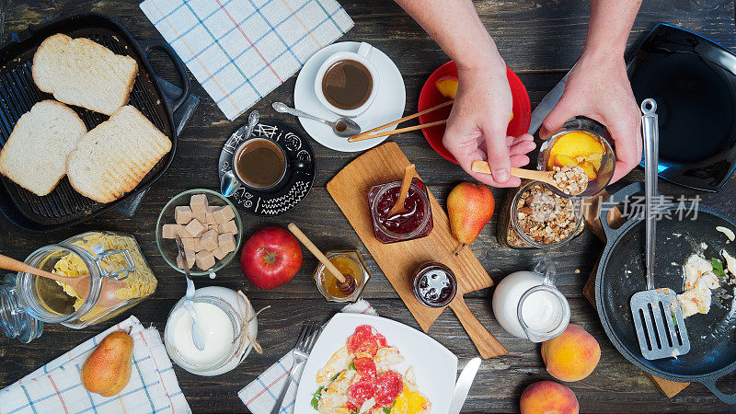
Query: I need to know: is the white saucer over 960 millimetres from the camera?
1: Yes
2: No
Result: 2
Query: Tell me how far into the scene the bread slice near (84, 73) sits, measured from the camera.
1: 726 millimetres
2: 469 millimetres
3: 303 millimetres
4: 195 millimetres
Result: 1
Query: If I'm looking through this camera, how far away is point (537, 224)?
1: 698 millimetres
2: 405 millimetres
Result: 1
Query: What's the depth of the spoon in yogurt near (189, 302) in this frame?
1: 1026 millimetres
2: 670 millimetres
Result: 2
